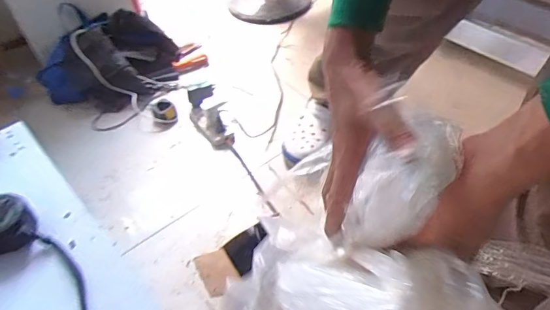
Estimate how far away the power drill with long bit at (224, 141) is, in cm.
93.3
